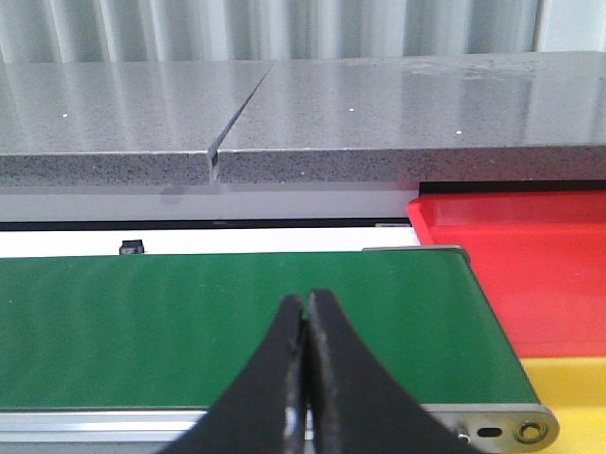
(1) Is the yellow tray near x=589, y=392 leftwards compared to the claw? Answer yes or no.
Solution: No
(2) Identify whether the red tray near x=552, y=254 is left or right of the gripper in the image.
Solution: right
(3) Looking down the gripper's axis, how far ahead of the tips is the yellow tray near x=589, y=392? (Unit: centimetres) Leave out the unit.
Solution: 15.0
